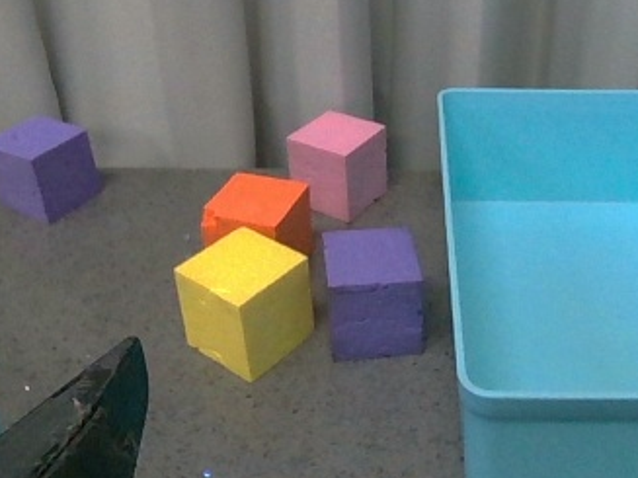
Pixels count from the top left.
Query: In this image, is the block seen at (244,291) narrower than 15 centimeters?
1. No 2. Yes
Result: 2
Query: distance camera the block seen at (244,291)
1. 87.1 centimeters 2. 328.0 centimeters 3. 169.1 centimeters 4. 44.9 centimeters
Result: 4
